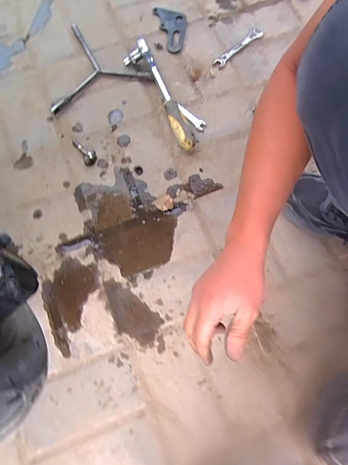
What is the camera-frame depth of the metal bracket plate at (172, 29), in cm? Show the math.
Opposite edges: (159, 7), (177, 53)
Actual size across the line of sight ≈ 11.2 cm
Size in the image = sqrt((177 - 159)^2 + (53 - 7)^2) = 49 px
Focal length ≈ 300 px
Distance = focal length * actual size / size in the image = 300 * 11.2 / 49 = 68.6 cm
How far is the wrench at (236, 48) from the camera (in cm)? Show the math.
Opposite edges: (214, 66), (261, 29)
Actual size across the line of sight ≈ 13.6 cm
Size in the image = sqrt((261 - 214)^2 + (66 - 29)^2) = 60 px
Distance = focal length * actual size / size in the image = 300 * 13.6 / 60 = 68.0 cm
